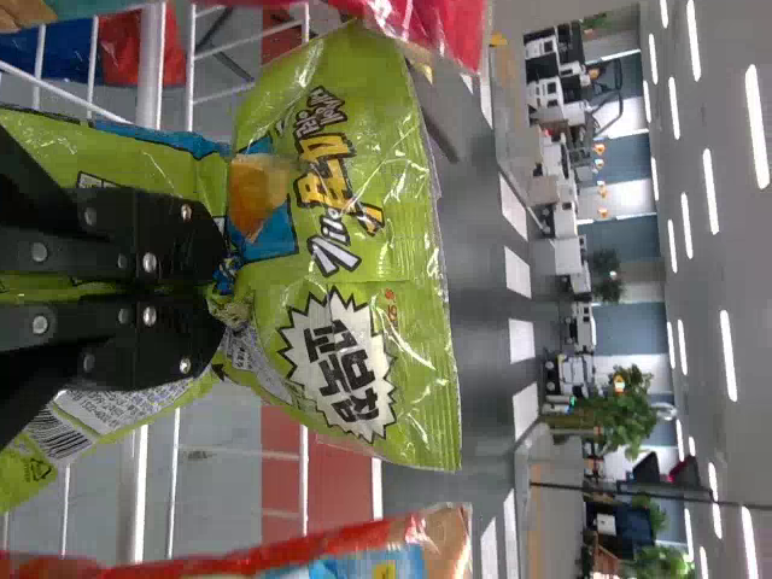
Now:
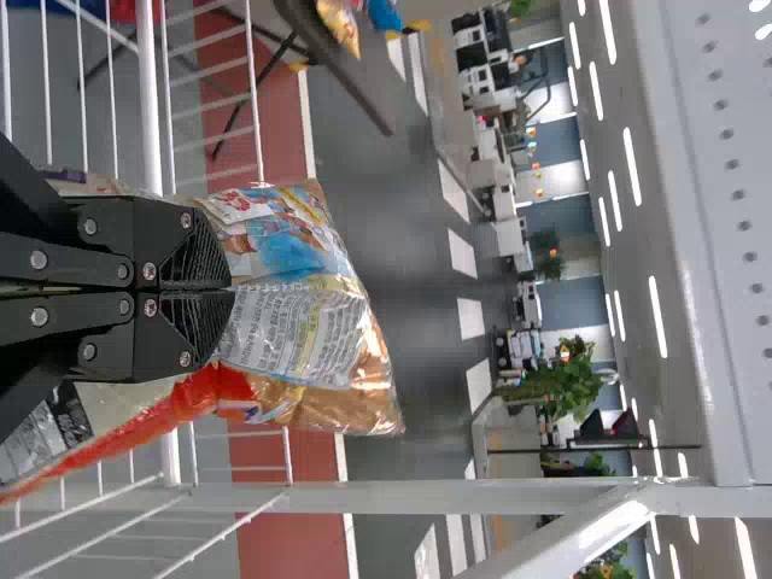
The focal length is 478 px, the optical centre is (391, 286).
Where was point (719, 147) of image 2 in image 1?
out of view
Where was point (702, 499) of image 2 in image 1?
out of view
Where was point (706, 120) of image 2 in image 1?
out of view
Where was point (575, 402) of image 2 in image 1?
[628, 437]
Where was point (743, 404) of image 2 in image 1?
out of view
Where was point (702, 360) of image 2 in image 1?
out of view
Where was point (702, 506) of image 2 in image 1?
out of view
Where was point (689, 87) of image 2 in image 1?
out of view
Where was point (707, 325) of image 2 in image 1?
out of view
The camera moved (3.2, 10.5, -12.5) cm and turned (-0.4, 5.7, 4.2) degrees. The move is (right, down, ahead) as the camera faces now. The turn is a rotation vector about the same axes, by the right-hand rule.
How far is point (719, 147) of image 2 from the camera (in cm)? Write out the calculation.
Same point in image 1: out of view, so can't triangulate
Depth by eye ≈ 24.1 cm
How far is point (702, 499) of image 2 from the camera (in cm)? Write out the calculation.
Same point in image 1: out of view, so can't triangulate
Depth by eye ≈ 23.0 cm
